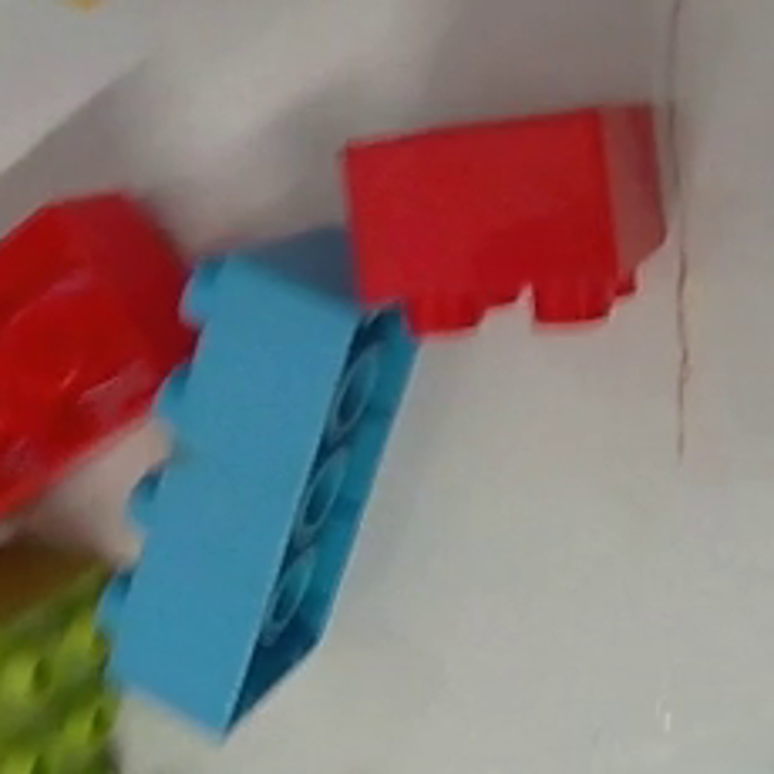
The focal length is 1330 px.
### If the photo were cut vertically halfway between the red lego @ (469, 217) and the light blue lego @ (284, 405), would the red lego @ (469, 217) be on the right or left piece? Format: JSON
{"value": "right"}

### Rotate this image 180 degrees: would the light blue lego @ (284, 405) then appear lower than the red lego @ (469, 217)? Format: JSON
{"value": "no"}

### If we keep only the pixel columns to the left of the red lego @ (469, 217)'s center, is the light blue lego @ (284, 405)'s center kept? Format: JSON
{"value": "yes"}

